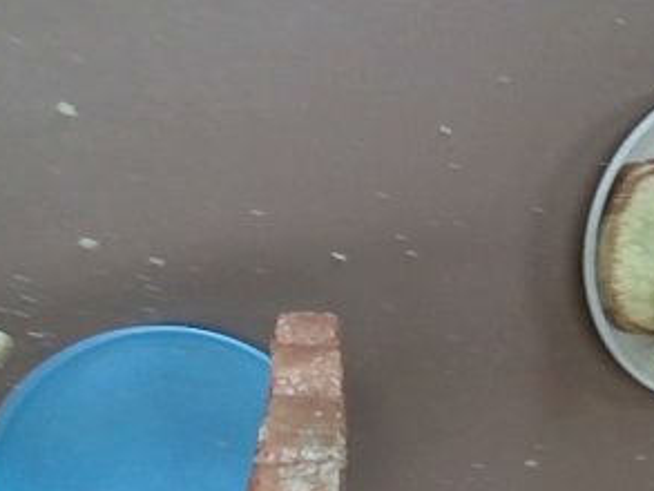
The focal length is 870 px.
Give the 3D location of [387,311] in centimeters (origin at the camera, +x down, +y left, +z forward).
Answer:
(3.9, -3.5, 50.1)

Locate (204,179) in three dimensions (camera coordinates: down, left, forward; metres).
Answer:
(-0.034, 0.066, 0.473)

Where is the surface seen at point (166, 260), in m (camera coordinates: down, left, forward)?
(0.009, 0.087, 0.474)

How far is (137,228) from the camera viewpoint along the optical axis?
0.469m

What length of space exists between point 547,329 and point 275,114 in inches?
8.11

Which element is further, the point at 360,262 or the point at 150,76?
the point at 360,262

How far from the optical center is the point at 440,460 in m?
0.519

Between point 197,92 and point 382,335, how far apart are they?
0.169 m

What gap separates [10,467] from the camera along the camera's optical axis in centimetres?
45.7

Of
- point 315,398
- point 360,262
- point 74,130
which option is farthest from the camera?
point 360,262

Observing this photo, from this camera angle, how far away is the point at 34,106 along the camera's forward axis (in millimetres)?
453

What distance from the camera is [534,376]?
524 millimetres

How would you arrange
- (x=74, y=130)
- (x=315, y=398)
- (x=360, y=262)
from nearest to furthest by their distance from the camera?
(x=315, y=398), (x=74, y=130), (x=360, y=262)

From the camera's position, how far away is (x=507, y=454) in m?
0.527

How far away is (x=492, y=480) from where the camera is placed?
527 millimetres

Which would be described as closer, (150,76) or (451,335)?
(150,76)

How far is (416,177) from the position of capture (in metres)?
0.495

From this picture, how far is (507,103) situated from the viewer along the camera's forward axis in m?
0.500

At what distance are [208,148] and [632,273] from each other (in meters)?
0.251

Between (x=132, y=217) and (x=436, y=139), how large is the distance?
0.172 meters

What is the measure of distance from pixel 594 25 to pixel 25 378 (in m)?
0.372

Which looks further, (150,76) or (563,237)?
(563,237)

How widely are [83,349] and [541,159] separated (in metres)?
0.277
